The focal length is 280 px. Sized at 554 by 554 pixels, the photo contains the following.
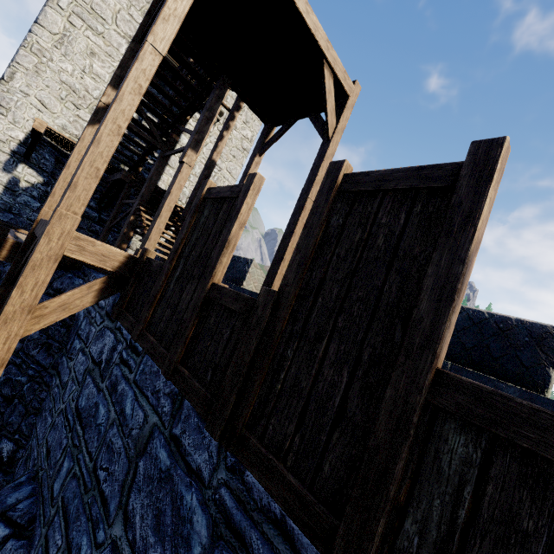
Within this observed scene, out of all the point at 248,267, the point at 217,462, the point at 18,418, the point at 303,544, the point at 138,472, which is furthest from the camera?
the point at 248,267

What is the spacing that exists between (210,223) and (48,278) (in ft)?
7.31

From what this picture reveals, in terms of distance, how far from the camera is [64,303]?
3.72m

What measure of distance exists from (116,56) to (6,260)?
10.6 m

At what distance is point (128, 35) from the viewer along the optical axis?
11805 mm

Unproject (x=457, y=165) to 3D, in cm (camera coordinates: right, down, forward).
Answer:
(100, -61, 153)

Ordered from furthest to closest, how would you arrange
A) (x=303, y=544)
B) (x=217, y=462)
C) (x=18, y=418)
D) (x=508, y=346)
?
(x=18, y=418) → (x=508, y=346) → (x=217, y=462) → (x=303, y=544)

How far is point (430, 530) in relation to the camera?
43.1 inches

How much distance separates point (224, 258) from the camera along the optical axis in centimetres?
276

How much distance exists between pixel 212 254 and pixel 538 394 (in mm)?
4400

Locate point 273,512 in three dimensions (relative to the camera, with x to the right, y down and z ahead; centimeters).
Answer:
(-2, 134, 158)

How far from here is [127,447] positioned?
2.78 meters

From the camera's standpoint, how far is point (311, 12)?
547 centimetres

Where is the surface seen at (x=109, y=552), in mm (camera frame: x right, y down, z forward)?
(-1442, 2374, 2385)

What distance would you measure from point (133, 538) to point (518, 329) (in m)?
5.22

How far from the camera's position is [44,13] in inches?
398

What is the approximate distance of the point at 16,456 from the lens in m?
4.80

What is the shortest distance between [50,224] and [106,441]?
2653mm

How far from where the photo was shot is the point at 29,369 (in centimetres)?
543

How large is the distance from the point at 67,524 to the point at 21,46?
14765mm

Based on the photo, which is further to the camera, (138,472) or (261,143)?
(261,143)

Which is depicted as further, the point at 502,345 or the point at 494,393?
the point at 502,345

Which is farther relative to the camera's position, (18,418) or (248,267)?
(248,267)
